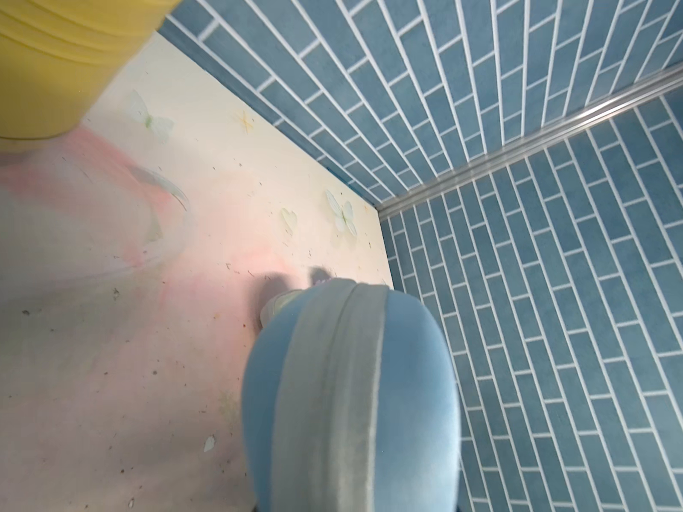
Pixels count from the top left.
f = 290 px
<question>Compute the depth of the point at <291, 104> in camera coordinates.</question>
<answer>~476 mm</answer>
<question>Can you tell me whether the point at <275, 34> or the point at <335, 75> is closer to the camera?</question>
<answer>the point at <275, 34></answer>
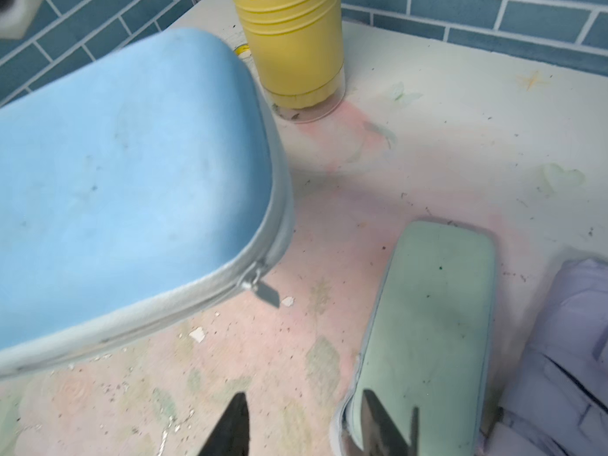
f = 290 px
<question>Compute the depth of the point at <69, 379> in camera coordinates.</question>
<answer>~294 mm</answer>
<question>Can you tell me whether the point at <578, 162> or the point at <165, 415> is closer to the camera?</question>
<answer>the point at <165, 415></answer>
